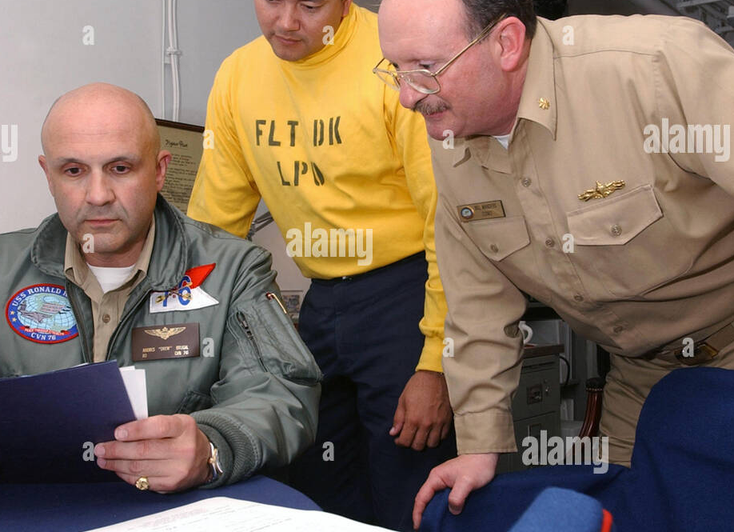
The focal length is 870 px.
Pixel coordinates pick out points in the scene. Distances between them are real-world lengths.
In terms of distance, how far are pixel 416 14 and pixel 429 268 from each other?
26.8 inches

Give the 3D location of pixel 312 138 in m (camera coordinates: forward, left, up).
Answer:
(2.11, 0.13, 0.31)

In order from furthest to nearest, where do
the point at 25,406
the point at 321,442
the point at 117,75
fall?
the point at 117,75, the point at 321,442, the point at 25,406

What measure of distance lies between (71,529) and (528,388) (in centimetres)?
308

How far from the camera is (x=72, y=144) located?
1.58 m

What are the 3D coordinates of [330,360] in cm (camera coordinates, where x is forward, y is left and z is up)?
(213, 9, -23)

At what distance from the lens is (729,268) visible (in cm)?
165

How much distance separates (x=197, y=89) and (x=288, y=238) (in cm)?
119

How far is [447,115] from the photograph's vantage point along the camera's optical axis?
5.08 ft

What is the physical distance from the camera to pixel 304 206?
2.14 meters

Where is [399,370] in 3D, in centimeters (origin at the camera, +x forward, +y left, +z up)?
(207, -8, -25)

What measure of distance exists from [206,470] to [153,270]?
1.55 feet

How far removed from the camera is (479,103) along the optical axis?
1.56 meters

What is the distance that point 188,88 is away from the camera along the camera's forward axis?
10.3ft

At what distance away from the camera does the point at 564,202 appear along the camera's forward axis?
64.1 inches

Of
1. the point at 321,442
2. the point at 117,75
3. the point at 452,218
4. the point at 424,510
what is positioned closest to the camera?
the point at 424,510

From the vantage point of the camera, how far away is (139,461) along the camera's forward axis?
1139mm

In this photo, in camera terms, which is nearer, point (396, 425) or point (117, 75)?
point (396, 425)

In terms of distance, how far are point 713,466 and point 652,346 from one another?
1.96 ft

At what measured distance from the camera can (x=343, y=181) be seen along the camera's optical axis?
6.86 feet

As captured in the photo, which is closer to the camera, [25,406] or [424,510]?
[25,406]

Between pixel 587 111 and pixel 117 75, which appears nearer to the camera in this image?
pixel 587 111

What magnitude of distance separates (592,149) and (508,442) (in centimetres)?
58
